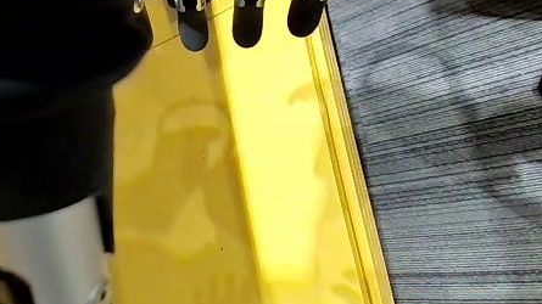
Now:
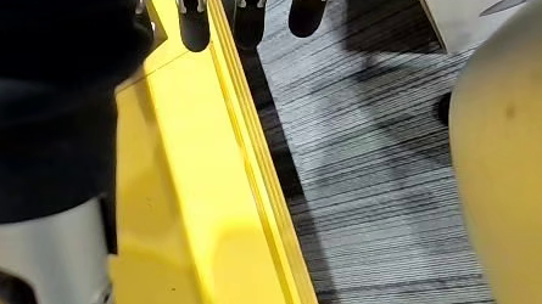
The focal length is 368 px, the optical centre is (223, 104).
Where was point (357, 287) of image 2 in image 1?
[415, 272]
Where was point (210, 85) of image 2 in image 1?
hidden
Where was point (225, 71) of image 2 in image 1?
hidden
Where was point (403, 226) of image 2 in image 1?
[480, 210]
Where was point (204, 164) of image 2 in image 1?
[275, 115]
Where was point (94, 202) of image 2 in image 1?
on the gripper
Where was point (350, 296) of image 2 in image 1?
[405, 281]
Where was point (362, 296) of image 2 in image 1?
[420, 282]
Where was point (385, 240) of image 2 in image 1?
[456, 223]
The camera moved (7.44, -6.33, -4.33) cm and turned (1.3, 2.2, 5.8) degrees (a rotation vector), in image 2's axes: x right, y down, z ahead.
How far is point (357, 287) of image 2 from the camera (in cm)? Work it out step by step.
In image 1: (415, 272)
Lens distortion: small
Without the rotation = (415, 272) rotated by (-1.3, -2.2, -5.8) degrees = (415, 259)
Disparity in x = 415 − 357 = 58 px
Pixels from centre = 415 − 223 = 192 px
Depth = (focal length × move right − pixels from centre × move ahead) ÷ disparity = (368 × 7.44 − 192 × (-4.33)) ÷ 58 = (2737.92 − (-831.36)) ÷ 58 = 3569.28 ÷ 58 = 61.5 cm
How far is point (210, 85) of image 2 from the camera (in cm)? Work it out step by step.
In image 1: hidden, so can't triangulate
Depth ≈ 48.6 cm
